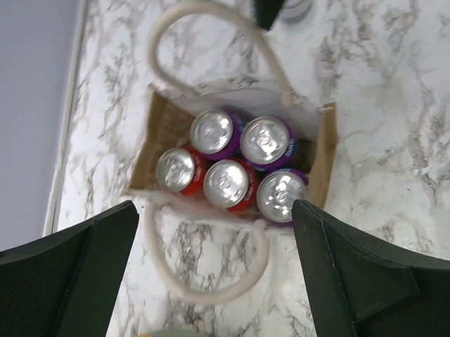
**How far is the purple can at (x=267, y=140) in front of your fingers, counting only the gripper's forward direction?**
5.6 inches

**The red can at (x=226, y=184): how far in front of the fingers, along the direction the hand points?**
4.4 inches

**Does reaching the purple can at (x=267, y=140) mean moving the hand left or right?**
right

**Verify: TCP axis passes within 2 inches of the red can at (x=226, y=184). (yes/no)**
no

